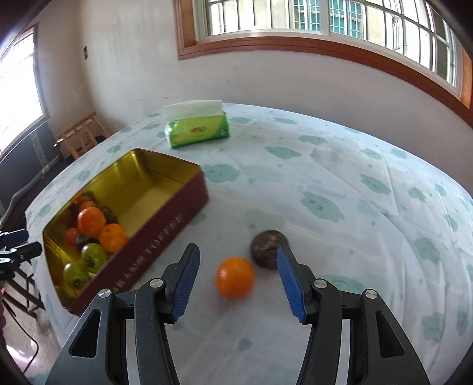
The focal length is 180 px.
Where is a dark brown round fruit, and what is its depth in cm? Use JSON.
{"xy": [263, 249], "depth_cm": 16.9}
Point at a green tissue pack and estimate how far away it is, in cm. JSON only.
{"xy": [194, 120], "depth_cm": 34.8}
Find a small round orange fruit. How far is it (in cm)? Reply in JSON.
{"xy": [91, 219], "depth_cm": 17.5}
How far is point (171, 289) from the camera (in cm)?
7.0
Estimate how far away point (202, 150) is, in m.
0.356
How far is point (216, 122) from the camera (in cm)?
35.7
